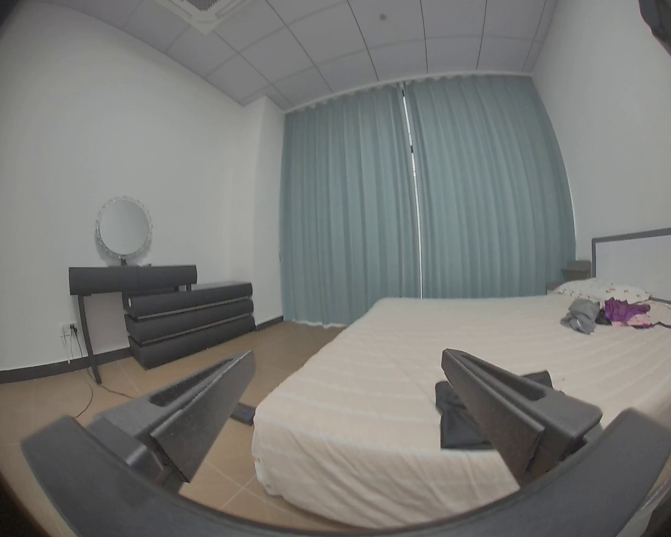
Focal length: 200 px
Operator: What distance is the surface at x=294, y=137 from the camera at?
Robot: Approx. 2428 mm.
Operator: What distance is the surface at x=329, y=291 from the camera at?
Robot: Approx. 2292 mm.
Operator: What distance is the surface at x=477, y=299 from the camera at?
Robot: Approx. 1376 mm.
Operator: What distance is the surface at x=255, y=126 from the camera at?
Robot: Approx. 2114 mm.
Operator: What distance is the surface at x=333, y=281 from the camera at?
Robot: Approx. 2266 mm.
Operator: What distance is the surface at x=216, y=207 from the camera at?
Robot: Approx. 2080 mm.
